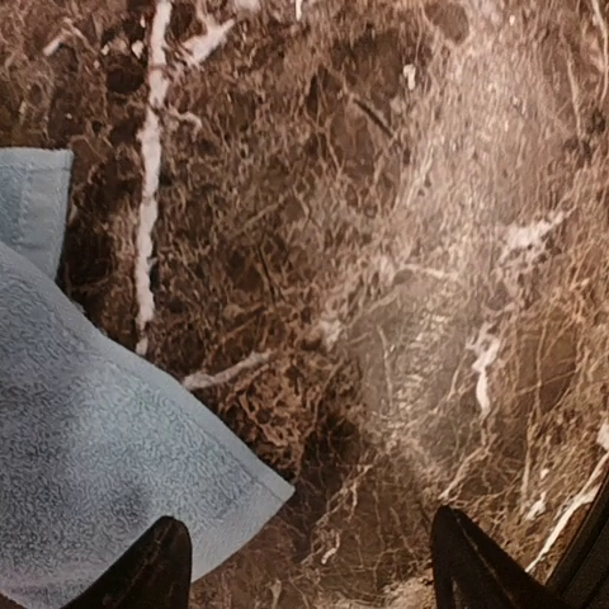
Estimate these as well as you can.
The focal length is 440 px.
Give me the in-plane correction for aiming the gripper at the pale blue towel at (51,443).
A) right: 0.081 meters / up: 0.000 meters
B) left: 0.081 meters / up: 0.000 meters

B

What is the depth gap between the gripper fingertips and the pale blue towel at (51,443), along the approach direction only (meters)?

0.026 meters

